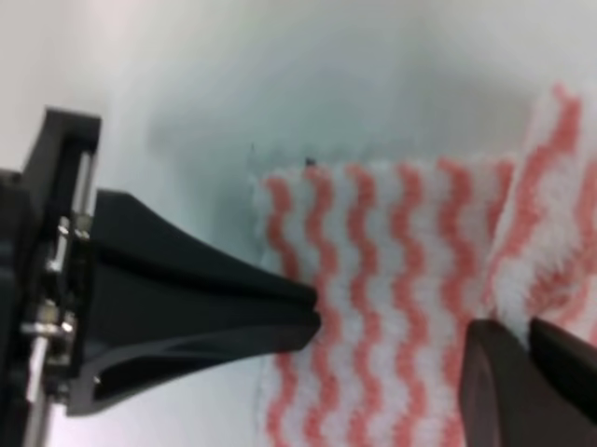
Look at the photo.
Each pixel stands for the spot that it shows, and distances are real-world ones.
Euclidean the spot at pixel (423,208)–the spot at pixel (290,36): 3 inches
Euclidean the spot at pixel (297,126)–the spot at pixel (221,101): 1 inch
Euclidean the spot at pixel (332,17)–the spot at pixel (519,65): 2 inches
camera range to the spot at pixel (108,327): 5 inches
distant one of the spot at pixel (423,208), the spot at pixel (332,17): The spot at pixel (332,17)
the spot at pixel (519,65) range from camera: 6 inches
